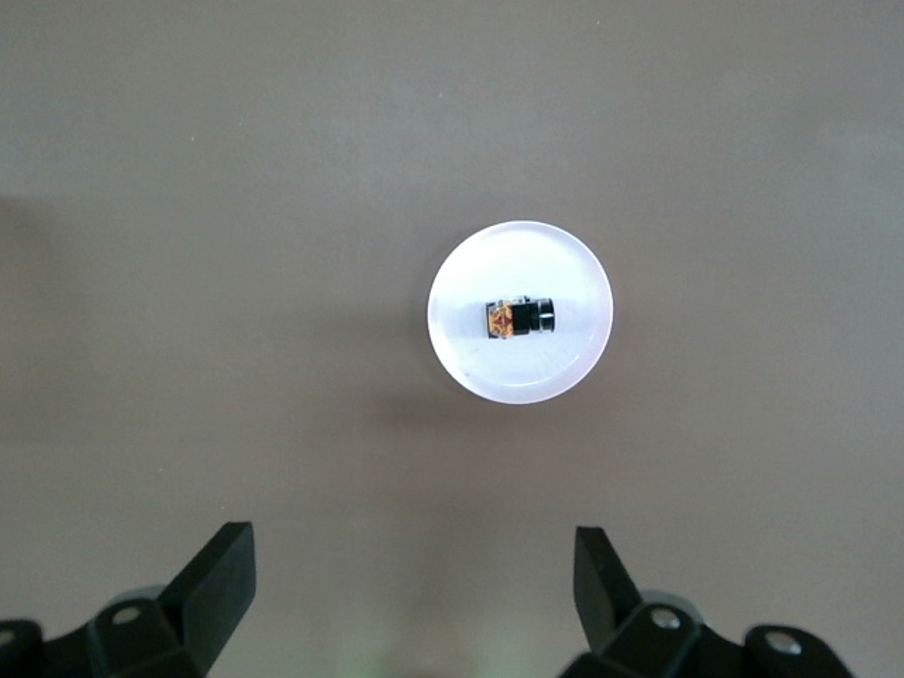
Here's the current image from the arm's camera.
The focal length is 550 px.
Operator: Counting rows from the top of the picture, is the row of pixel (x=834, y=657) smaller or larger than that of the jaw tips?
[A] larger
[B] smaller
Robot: A
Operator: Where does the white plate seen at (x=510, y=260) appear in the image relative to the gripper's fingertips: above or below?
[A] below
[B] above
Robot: B
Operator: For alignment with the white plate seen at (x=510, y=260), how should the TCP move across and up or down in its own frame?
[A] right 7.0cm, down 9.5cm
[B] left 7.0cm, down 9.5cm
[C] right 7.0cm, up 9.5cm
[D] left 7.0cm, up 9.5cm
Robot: C
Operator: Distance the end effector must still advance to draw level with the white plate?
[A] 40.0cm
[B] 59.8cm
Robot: A
